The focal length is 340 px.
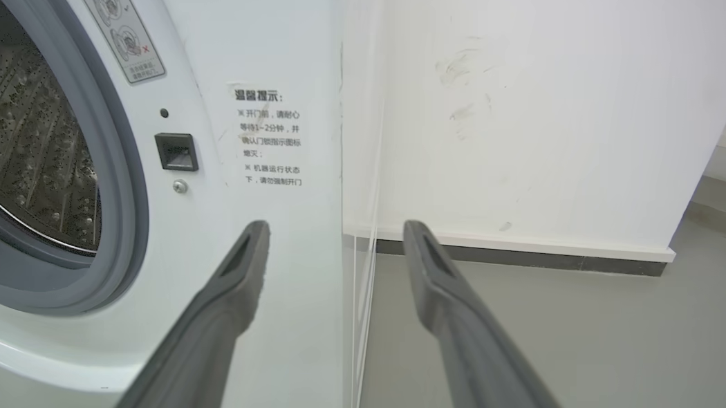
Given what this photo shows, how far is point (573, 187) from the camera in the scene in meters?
0.773

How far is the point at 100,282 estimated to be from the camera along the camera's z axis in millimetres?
249

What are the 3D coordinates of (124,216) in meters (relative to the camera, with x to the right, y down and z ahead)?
(-0.161, 0.008, 0.215)

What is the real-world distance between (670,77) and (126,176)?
2.877ft

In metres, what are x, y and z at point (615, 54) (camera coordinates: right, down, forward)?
(0.462, -0.275, 0.658)

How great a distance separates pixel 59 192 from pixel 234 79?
58.0cm

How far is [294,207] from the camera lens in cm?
17.8

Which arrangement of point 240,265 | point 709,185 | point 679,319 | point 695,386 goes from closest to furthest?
1. point 240,265
2. point 695,386
3. point 679,319
4. point 709,185

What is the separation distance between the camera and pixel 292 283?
0.666ft

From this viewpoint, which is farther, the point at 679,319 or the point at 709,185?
the point at 709,185

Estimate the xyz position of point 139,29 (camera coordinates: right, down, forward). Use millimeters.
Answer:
(-112, -88, 161)

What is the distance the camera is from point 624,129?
2.336ft

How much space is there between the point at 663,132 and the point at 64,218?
3.610 feet

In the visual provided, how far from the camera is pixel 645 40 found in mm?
641

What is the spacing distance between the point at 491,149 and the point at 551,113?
12.9 centimetres

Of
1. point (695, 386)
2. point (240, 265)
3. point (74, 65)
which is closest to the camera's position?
point (240, 265)

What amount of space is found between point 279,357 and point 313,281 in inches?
3.14

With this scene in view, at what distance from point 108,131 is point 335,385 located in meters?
0.228

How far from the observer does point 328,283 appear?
200mm

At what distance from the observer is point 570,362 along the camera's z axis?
24.96 inches

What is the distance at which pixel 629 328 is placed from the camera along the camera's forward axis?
27.90 inches

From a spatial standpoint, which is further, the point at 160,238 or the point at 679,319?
the point at 679,319
